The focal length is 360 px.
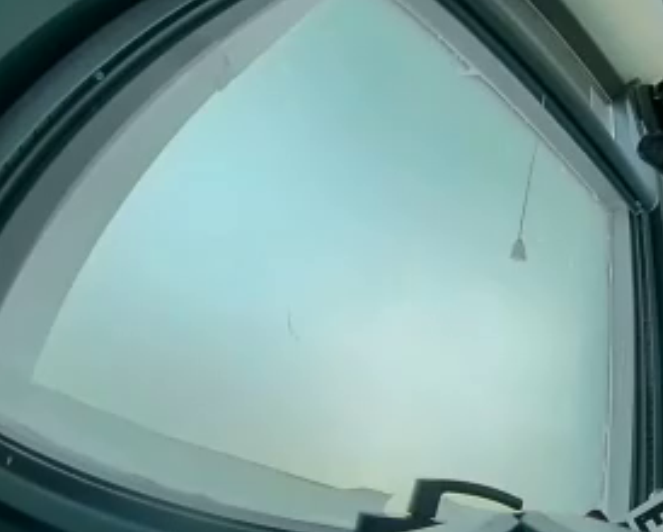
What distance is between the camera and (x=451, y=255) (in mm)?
449

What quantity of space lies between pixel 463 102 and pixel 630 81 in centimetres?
99.6

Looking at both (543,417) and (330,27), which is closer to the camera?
(543,417)

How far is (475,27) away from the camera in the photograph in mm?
551

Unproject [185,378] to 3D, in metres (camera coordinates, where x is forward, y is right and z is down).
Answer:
(0.302, -0.119, 0.083)

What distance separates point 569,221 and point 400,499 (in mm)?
584

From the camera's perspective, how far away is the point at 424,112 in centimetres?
52.9

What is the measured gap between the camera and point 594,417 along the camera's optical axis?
0.445m

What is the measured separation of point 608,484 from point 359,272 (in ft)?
1.679

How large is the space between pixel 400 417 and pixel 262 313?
0.163 m

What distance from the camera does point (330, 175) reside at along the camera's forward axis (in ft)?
1.396

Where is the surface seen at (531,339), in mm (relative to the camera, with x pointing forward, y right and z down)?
(451, 270, 99)

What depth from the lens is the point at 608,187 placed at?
2.112ft

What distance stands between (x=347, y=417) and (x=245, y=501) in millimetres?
113

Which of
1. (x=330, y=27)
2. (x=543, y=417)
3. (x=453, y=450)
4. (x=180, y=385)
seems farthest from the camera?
(x=330, y=27)

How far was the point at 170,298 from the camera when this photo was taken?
323mm

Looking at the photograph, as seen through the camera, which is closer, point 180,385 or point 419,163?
point 180,385

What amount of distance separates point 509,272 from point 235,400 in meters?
0.384

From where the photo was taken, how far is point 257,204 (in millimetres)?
382

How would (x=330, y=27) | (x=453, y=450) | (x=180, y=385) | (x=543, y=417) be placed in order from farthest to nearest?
(x=330, y=27), (x=543, y=417), (x=453, y=450), (x=180, y=385)

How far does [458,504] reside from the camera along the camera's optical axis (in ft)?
0.999

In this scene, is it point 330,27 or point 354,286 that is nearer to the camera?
point 354,286

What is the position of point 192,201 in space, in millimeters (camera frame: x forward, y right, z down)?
(360, -126, -58)
